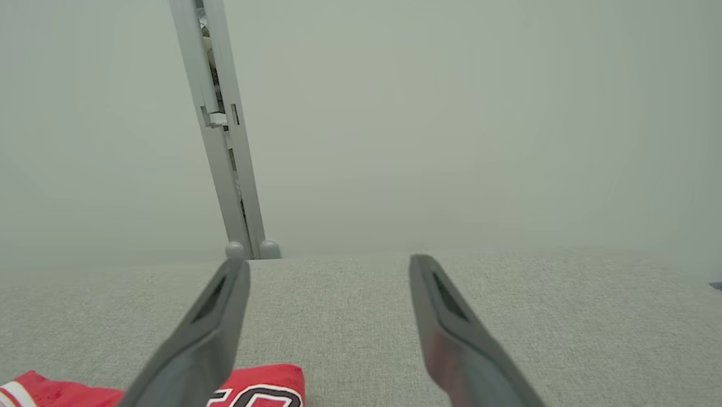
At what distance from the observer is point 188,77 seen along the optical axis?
0.667 m

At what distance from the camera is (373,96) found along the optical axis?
2.259 ft

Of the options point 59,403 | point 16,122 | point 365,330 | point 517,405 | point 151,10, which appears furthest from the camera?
point 16,122

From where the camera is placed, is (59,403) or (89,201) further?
(89,201)

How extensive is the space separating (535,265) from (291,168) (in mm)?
444

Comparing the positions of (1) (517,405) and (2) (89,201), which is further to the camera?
(2) (89,201)

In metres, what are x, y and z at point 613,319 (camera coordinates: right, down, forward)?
(0.205, 0.095, 0.346)

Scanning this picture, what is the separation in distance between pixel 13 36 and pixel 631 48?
1.000m

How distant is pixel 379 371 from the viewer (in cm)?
29.0

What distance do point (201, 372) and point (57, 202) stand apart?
883mm

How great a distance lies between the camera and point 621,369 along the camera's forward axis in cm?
29.4

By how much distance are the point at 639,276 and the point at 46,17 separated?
0.894m

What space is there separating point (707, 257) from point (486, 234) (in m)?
0.431

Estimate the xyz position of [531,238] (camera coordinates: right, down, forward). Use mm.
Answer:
(317, 66, 799)

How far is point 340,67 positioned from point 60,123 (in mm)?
516

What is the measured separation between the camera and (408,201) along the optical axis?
0.762 metres

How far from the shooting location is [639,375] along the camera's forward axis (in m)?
0.289

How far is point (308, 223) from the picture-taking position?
77.2 centimetres

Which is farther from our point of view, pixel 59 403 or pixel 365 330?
pixel 365 330

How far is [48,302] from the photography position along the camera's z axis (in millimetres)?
390

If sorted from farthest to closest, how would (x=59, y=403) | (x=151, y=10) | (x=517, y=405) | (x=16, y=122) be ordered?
(x=16, y=122) > (x=151, y=10) > (x=59, y=403) > (x=517, y=405)

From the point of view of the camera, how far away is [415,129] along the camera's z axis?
2.337 ft

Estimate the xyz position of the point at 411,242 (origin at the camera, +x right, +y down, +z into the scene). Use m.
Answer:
(0.094, 0.075, 0.792)
